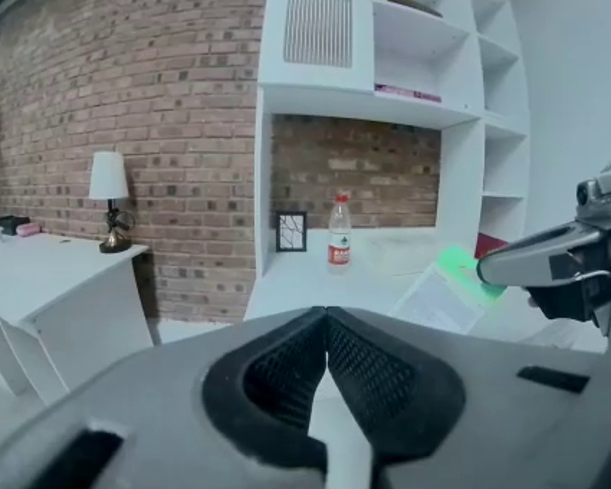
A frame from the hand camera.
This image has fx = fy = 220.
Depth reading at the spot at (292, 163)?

800 millimeters

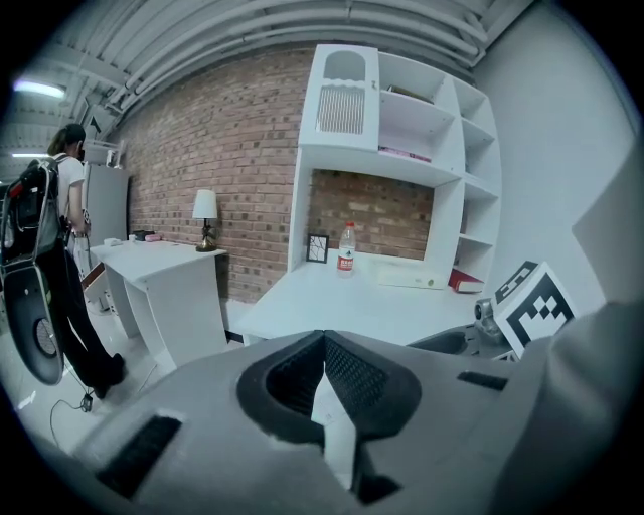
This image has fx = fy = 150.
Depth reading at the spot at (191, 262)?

663 millimeters

